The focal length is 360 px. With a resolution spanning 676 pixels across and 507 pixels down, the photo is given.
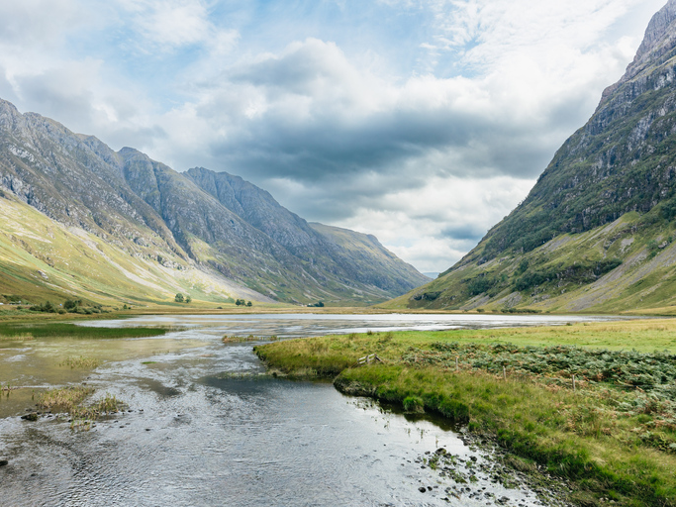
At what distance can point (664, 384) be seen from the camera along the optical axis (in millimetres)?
24571

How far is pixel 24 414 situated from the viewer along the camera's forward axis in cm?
2704

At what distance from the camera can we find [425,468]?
1921 cm

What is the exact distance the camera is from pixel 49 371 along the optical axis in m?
42.5

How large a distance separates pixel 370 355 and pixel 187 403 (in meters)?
20.8

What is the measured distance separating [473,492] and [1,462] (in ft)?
80.0

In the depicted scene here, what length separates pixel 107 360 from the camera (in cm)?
5199

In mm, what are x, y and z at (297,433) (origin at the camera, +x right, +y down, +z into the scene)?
(-2802, 12581, 24769)

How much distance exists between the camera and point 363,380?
37.5m

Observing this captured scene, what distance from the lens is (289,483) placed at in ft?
58.0

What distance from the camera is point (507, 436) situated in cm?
2207

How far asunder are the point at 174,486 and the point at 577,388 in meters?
28.0

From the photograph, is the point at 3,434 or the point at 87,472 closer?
the point at 87,472

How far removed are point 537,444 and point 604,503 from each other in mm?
4823

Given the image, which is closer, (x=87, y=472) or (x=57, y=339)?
(x=87, y=472)

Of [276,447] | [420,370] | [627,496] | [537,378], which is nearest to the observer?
[627,496]

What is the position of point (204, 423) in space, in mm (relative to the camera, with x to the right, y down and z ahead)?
(-9907, 12726, 26536)

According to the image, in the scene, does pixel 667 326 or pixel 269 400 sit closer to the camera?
pixel 269 400

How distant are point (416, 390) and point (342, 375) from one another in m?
11.3

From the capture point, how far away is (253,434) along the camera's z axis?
24393 millimetres

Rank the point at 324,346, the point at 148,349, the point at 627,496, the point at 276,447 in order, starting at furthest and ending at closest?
the point at 148,349 → the point at 324,346 → the point at 276,447 → the point at 627,496

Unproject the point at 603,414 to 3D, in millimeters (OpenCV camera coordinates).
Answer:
(15779, 9657, 21132)

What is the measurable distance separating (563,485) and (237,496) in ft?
50.3
